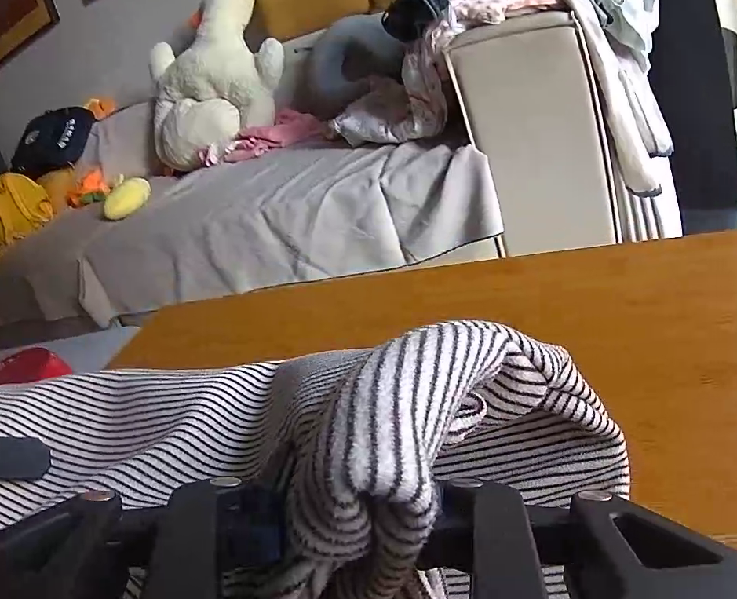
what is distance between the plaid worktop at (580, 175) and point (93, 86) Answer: no plaid worktop in view
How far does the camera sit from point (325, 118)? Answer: approx. 1.59 m
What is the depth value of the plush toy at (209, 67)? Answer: approx. 1.62 m
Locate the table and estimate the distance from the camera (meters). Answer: (690, 319), 0.32 m
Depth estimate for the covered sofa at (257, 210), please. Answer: approx. 1.22 m
